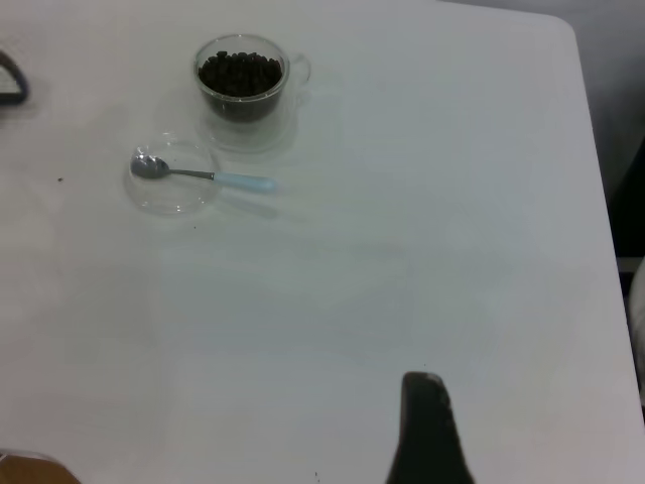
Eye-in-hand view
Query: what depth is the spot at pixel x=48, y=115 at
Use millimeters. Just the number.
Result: 600
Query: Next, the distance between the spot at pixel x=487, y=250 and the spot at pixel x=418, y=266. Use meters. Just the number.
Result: 0.065
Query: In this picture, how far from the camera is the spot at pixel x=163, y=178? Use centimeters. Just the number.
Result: 56.8
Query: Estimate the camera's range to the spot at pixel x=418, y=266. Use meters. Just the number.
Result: 0.533
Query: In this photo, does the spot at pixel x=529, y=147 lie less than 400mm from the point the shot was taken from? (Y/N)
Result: N
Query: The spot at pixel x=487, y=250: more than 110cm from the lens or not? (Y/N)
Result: N
